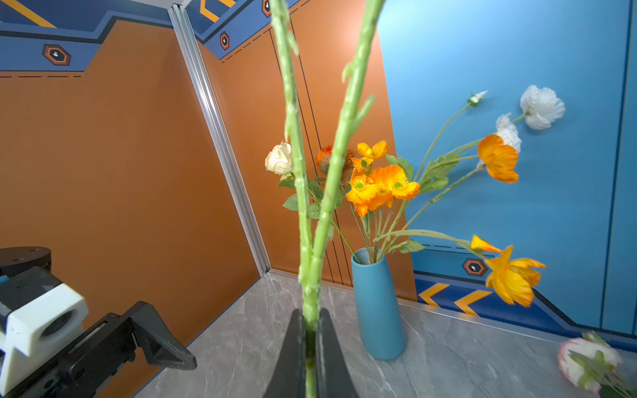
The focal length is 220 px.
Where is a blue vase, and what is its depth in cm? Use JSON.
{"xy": [383, 337], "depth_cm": 46.9}
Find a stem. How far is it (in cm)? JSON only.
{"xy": [465, 108], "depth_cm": 41.9}
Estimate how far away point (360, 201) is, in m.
0.31
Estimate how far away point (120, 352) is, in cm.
23.0
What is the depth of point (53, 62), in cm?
52.5
